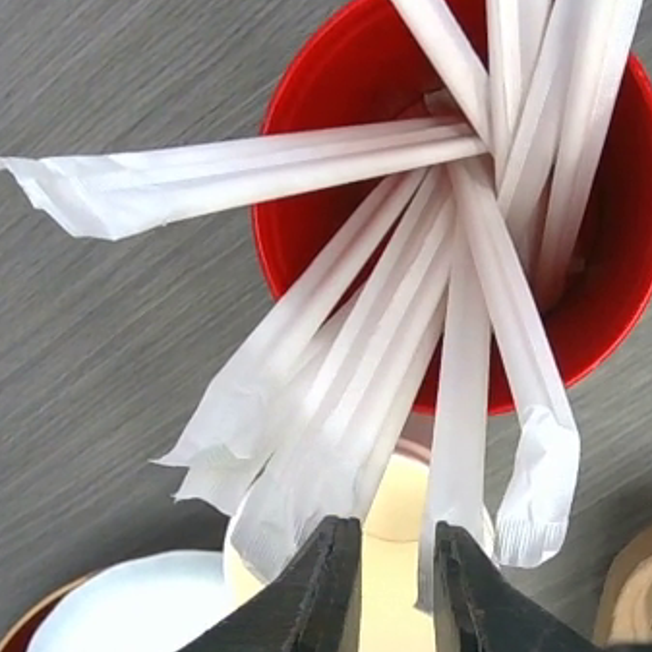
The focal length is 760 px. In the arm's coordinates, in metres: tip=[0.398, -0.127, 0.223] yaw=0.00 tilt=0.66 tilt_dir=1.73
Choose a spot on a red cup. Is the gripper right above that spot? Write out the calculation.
Red cup: pixel (360, 72)
Where the gripper would land: (455, 379)
Offset right in the image ≈ -0.020 m
Offset up in the image ≈ 0.104 m
Image right, in the arm's axes = (cos(yaw), sin(yaw)) = (cos(0.00), sin(0.00)) = (1.000, 0.000)
Image up, in the arm's axes = (-sin(yaw), cos(yaw)) = (0.000, 1.000)
Move = offset right × image right + offset up × image up = -0.020 × (1.000, 0.000) + 0.104 × (0.000, 1.000) = (-0.020, 0.104) m
Target = tip + move = (0.398, -0.127) + (-0.020, 0.104) = (0.378, -0.023) m
Distance to move = √((-0.020)² + 0.104²) = 0.106 m
Lined up (within 0.02 m)? 0.106 ≥ 0.02, so no
